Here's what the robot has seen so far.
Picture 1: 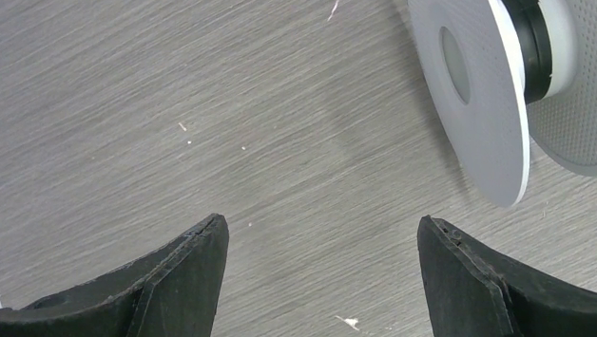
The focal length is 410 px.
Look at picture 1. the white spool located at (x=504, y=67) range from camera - 7 inches.
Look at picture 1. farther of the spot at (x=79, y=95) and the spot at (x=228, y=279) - The spot at (x=79, y=95).
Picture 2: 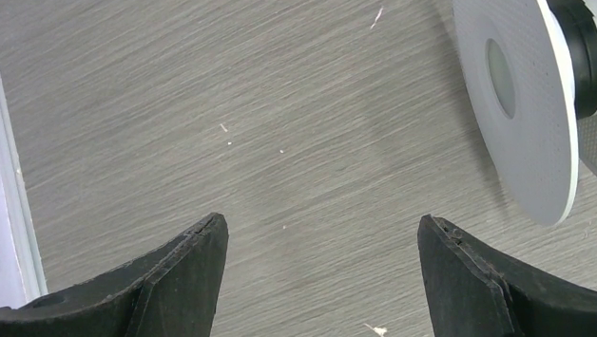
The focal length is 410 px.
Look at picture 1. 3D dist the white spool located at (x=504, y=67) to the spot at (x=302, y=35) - 10 inches.
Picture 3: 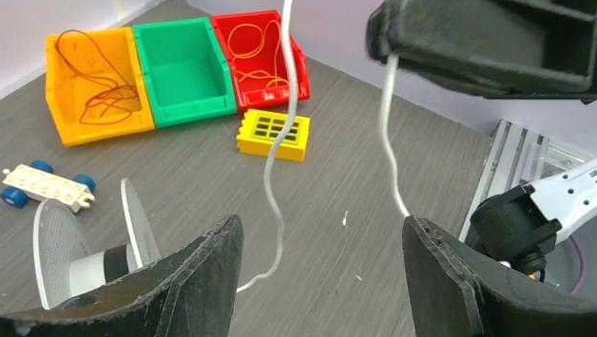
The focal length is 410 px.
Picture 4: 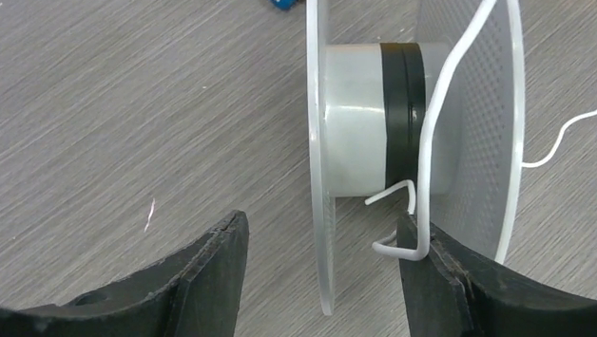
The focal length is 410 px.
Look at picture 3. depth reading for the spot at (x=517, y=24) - 5 inches.
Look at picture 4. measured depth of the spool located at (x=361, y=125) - 7 inches.
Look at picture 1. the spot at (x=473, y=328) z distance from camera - 4 inches.
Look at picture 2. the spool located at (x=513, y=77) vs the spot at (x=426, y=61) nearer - The spool located at (x=513, y=77).
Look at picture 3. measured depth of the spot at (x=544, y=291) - 3 inches.
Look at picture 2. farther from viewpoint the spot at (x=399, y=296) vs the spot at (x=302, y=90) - The spot at (x=302, y=90).
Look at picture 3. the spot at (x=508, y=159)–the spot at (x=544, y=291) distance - 26 inches.
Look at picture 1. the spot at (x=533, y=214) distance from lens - 13 inches.
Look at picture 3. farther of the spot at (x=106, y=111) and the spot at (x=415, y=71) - The spot at (x=106, y=111).
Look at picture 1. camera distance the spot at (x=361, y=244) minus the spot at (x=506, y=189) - 5 inches.
